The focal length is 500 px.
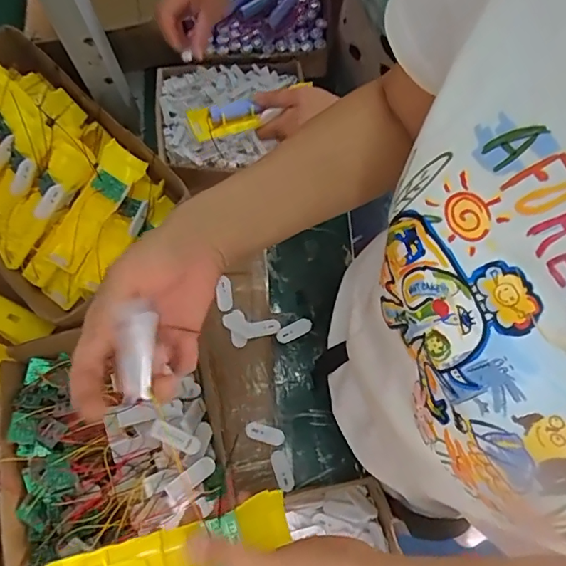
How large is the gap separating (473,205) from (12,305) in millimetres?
584

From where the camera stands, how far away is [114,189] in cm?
58.7

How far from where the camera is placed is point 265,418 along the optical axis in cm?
62.1

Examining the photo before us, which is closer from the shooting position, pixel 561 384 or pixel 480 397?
pixel 561 384

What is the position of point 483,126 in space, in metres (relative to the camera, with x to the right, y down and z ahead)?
(0.088, -0.069, 0.224)

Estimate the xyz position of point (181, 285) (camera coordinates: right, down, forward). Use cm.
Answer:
(-6.7, 0.2, 33.1)

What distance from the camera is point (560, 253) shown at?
204 mm

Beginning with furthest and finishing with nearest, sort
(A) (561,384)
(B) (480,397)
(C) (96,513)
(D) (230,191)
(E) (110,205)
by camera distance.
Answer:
1. (E) (110,205)
2. (C) (96,513)
3. (D) (230,191)
4. (B) (480,397)
5. (A) (561,384)

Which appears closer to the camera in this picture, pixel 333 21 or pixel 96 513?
pixel 96 513

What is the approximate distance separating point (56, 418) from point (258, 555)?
334 mm

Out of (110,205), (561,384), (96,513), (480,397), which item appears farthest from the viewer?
(110,205)

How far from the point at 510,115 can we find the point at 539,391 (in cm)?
11.8

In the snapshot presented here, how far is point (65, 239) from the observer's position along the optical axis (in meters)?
0.573

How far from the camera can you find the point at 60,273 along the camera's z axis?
590 millimetres

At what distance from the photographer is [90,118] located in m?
0.650

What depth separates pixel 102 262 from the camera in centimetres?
57.9

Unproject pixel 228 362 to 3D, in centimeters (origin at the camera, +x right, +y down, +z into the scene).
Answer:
(-7.0, 10.1, 63.2)

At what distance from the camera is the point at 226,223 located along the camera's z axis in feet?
1.190

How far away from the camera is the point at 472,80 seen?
225 millimetres

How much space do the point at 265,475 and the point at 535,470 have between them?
1.420ft

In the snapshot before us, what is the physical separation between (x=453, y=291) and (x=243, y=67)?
549 mm

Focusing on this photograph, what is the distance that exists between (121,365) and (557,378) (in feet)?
0.752

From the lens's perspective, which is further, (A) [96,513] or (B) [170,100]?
(B) [170,100]
